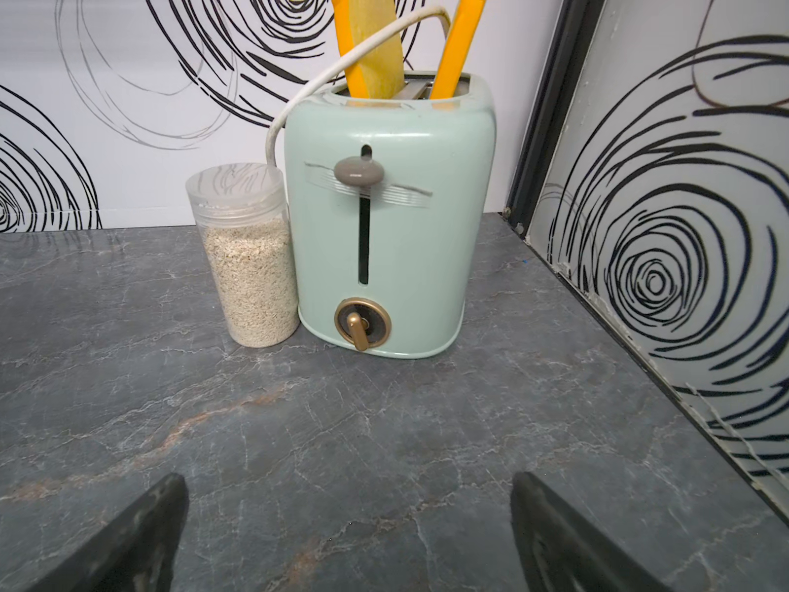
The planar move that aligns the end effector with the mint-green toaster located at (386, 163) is 1 inch to the right and 3 inches up.
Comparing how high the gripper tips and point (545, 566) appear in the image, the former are higher.
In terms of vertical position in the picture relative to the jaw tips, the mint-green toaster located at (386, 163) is further up.
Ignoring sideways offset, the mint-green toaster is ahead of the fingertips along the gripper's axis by 4 inches.
